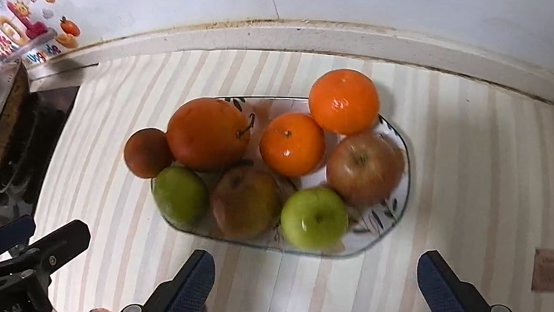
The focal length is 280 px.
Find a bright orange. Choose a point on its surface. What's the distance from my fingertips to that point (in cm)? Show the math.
Where the fingertips would meet: at (317, 254), depth: about 12.9 cm
Bright orange: at (343, 99), depth: about 22.8 cm
Ahead = object depth - fingertip depth = 22.8 - 12.9 = 9.9 cm
Right of the fingertips: about 2.3 cm
Down from the fingertips: about -10.1 cm
Straight-line distance = sqrt(ahead^2 + right^2 + down^2) = sqrt(9.9^2 + 2.3^2 + (-10.1)^2) = 14.3 cm
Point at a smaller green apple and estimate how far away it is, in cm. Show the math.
Location: (315, 220)
Opposite edges: (280, 225), (346, 212)
Size in the image = sqrt((346 - 280)^2 + (225 - 212)^2) = 67 px
Real size: about 5.2 cm
Depth = focal length * real size / size in the image = 280 * 5.2 / 67 = 21.7 cm
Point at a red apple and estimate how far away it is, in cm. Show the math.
Location: (363, 166)
Opposite edges: (342, 197), (386, 140)
Size in the image = sqrt((386 - 342)^2 + (197 - 140)^2) = 72 px
Real size: about 5.9 cm
Depth = focal length * real size / size in the image = 280 * 5.9 / 72 = 22.9 cm
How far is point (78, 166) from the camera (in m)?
0.337
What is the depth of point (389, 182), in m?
0.221
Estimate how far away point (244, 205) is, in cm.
21.9
